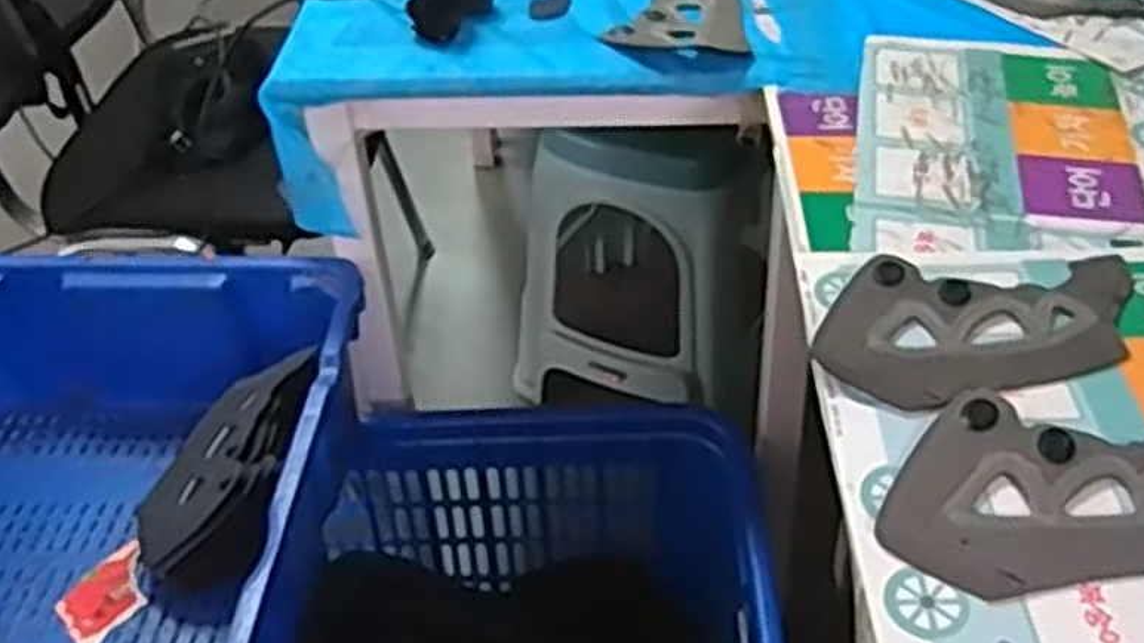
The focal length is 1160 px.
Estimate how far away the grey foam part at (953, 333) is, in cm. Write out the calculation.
Edges: (811, 343), (1125, 345)
True size ≈ 19.3 cm
Size in the image = √((1125 - 811)² + (345 - 343)²) = 314 px
Distance from the camera = focal length × true size / size in the image = 1160 × 19.3 / 314 = 71.3 cm
